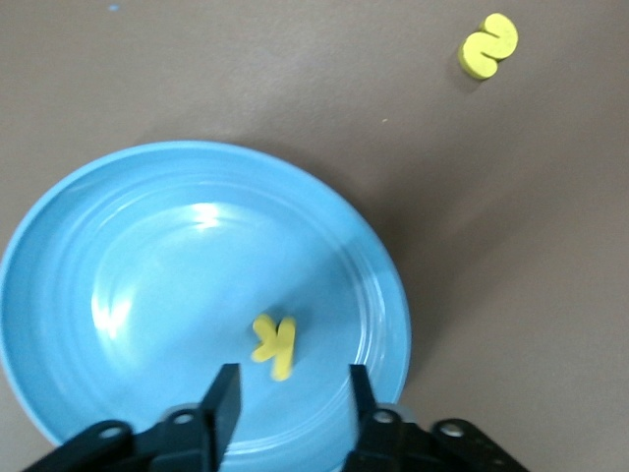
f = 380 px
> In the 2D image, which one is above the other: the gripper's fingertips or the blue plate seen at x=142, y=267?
The blue plate seen at x=142, y=267.
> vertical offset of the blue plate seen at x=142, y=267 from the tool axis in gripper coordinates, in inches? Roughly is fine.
2 in up.
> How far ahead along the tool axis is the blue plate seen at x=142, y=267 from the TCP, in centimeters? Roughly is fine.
Roughly 3 cm.
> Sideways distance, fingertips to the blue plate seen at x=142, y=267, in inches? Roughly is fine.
3 in left.
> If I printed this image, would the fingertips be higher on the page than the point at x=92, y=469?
Yes.
